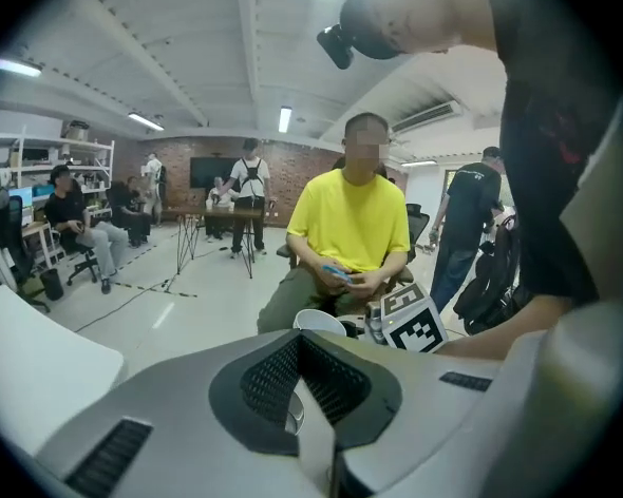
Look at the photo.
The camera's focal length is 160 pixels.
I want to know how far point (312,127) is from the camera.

3.56 meters.

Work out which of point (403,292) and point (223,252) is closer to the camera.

Point (403,292).

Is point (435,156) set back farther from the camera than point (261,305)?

Yes.

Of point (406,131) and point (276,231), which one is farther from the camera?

Point (276,231).

